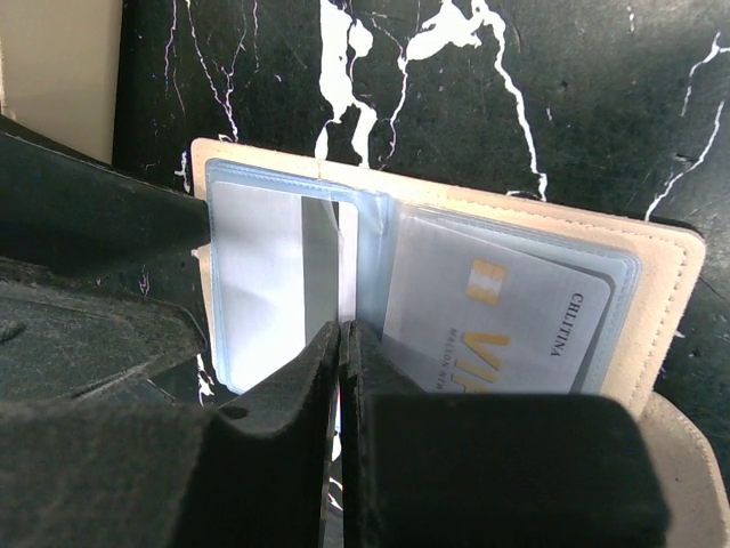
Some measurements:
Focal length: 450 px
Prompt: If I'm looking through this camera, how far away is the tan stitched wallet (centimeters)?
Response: Depth: 9.7 cm.

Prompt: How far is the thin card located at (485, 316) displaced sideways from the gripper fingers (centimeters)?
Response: 4.0 cm to the right or so.

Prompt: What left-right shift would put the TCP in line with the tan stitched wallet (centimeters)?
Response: Roughly 7.5 cm to the right for the tan stitched wallet.

